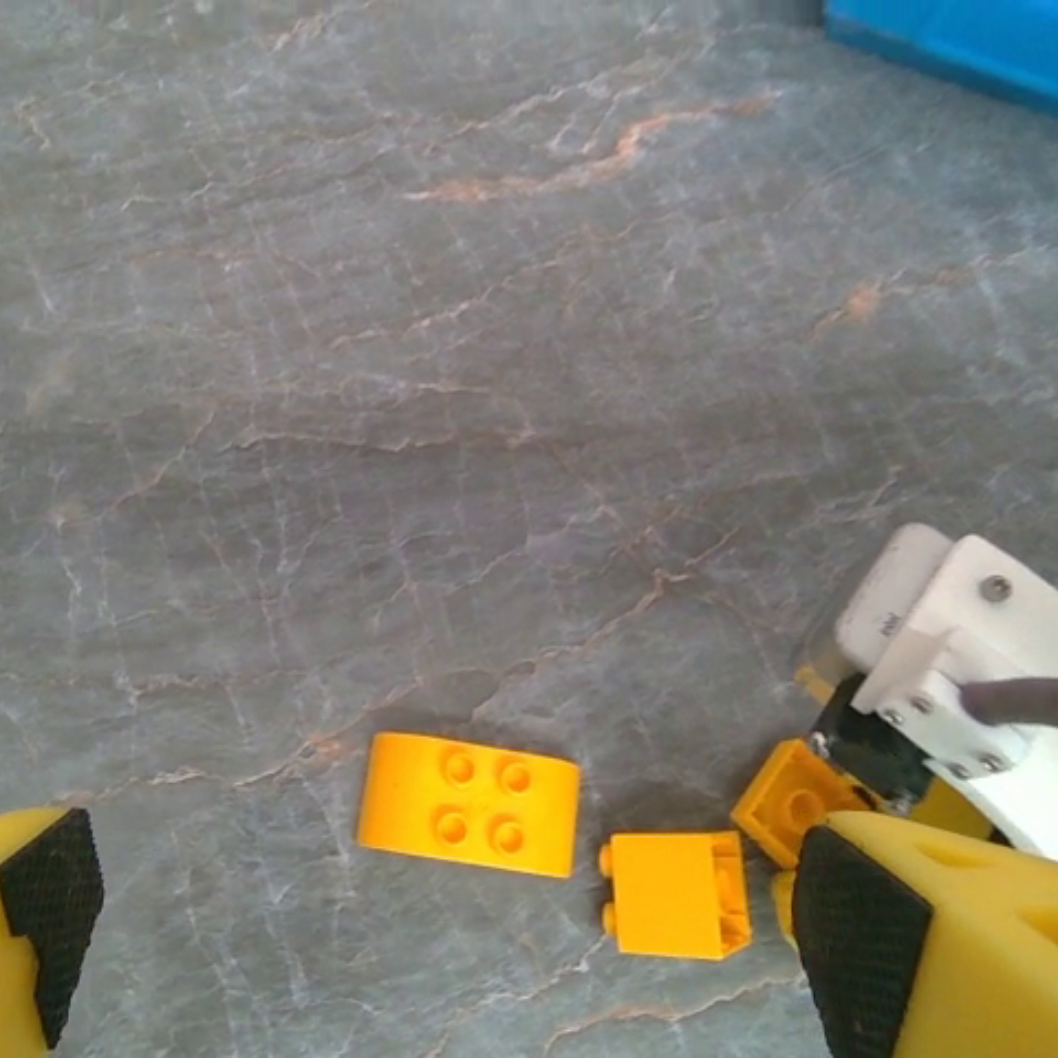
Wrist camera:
1. Any idea how wide the orange lego brick near (444, 799) is?
a: 0.032 metres
b: 0.065 metres
a
2. Length of the orange lego brick near (444, 799)?
a: 0.120 metres
b: 0.059 metres
b
